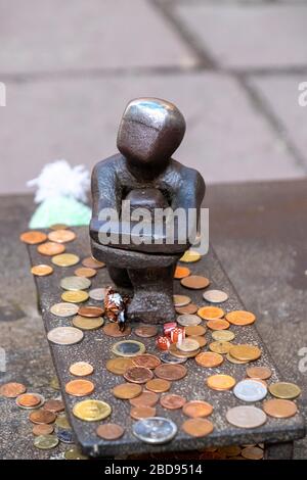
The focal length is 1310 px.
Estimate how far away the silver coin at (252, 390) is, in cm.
85.1
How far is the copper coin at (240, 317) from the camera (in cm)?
94.2
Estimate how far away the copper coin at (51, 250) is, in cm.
105.0
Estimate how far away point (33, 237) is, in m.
1.07
